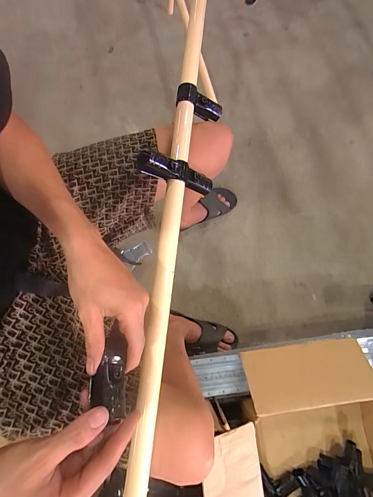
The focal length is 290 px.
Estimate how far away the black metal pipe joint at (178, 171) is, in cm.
44.3
